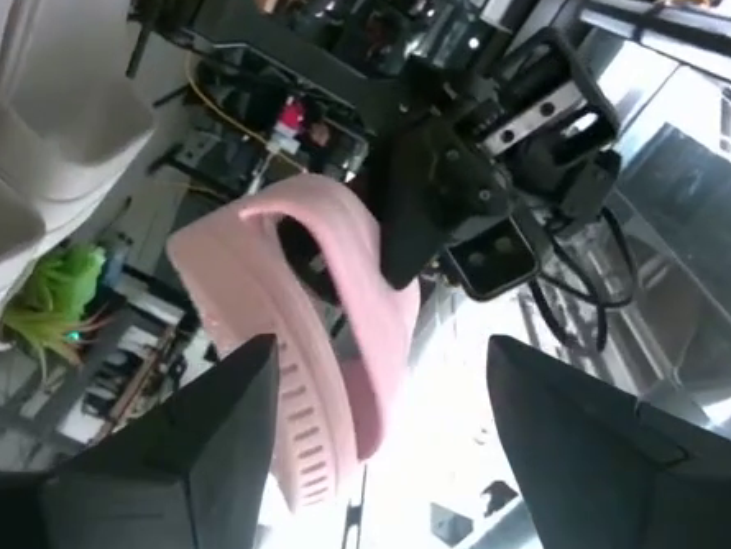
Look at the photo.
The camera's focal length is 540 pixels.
How far do the arm's fingertips sit from the pink slide near (252, 298), in centimeters? Leave out the unit.
Answer: 7.9
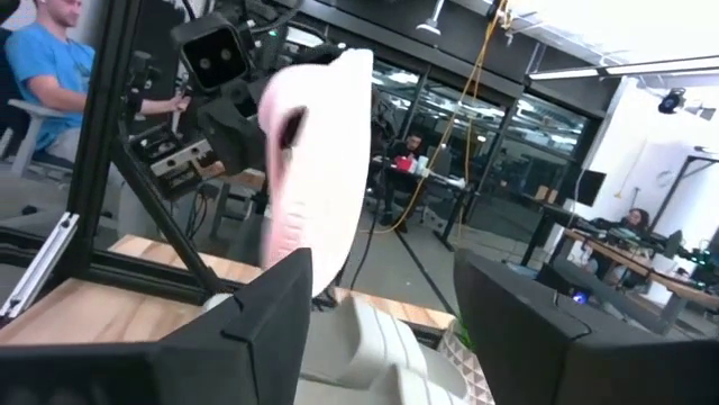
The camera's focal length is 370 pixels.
How far do the arm's fingertips sit from the pink slide near (316, 101), in centimeters? Leave out the unit.
Answer: 10.5
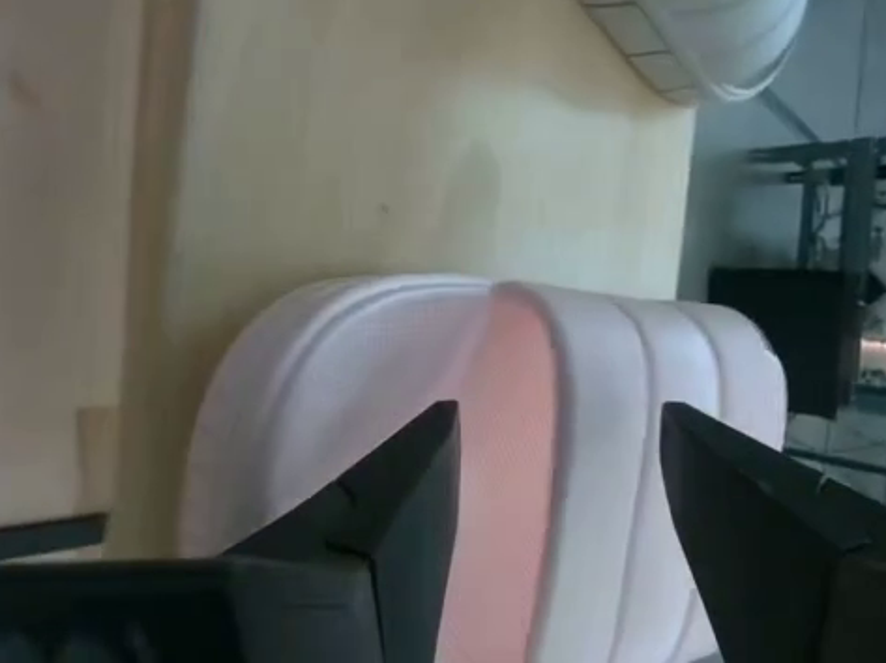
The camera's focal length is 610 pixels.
How far do the arm's fingertips sit from the pink slide near (486, 334), in centimeters? Leave out the unit.
Answer: 2.9
